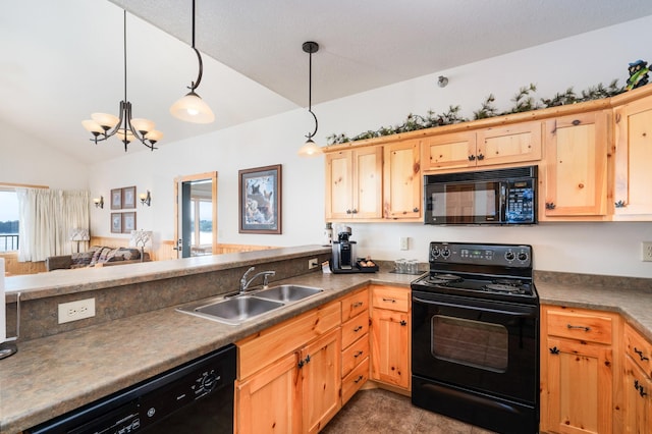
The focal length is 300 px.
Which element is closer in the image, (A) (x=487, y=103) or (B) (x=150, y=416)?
(B) (x=150, y=416)

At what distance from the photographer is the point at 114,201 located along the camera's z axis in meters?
6.73

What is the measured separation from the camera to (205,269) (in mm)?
1789

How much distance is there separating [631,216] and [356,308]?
1.78 meters

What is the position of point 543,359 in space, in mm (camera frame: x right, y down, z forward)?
(1351, 883, 1864)

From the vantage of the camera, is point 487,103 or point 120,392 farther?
point 487,103

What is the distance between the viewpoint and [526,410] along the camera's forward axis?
1.86 m

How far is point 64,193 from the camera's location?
7.07 meters

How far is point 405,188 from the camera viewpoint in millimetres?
2600

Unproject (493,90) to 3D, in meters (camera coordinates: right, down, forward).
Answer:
(1.43, -1.08, 2.55)

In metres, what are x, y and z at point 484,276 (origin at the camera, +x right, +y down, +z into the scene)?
(1.28, 0.48, 2.42)

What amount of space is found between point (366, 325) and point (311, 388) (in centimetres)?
76

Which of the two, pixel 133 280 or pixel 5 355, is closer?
pixel 5 355

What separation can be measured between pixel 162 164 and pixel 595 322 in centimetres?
627

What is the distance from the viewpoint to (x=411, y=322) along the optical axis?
2270 mm

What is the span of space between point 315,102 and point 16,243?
301 inches

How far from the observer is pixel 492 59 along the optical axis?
2.55 meters

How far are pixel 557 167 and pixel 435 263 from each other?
1.12m

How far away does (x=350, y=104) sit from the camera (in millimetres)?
3328

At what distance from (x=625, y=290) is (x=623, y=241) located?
0.34m

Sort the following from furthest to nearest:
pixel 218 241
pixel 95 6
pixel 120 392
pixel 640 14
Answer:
pixel 218 241
pixel 95 6
pixel 640 14
pixel 120 392

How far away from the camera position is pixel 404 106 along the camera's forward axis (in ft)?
9.76

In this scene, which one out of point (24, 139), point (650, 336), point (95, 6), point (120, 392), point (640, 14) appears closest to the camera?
point (120, 392)
